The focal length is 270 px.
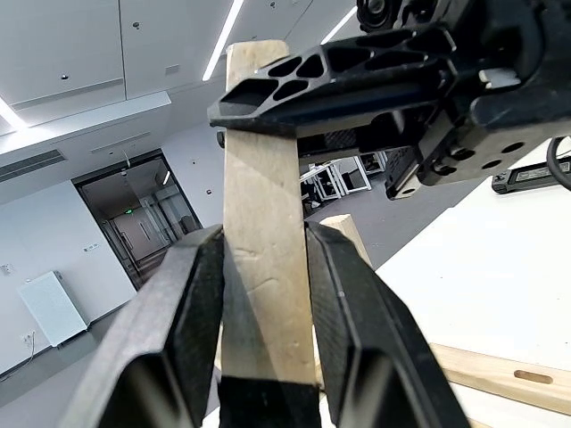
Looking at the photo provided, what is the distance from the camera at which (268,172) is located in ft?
0.32

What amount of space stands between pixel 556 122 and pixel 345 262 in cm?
8.1

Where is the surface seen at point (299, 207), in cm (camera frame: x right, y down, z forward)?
(0.7, -0.5, 9.4)

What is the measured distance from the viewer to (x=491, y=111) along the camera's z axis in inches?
3.22

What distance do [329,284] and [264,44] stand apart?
0.368 ft

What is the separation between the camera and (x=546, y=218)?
39.5 cm

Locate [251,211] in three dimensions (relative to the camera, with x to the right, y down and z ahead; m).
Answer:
(-0.010, -0.003, 0.093)

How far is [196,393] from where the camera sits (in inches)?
2.48

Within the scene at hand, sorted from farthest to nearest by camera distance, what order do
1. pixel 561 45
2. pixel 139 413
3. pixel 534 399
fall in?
pixel 534 399 > pixel 561 45 > pixel 139 413

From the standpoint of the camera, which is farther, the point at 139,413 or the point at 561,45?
the point at 561,45

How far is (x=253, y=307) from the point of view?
0.272 ft

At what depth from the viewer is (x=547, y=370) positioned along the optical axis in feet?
0.68

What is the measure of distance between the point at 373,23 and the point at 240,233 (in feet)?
0.52

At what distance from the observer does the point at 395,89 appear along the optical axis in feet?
0.30

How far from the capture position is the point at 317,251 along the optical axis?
79mm

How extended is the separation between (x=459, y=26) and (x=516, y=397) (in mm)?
261

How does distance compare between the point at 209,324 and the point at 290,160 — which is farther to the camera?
the point at 290,160

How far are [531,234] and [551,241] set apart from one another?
3.2 centimetres

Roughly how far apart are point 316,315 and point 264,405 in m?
0.03

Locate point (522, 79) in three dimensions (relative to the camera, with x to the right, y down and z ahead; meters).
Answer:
(0.076, -0.044, 0.083)

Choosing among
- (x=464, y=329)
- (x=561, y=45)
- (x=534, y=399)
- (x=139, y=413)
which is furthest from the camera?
(x=464, y=329)

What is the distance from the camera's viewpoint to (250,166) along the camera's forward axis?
0.10 m

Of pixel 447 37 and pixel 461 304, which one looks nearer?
pixel 447 37
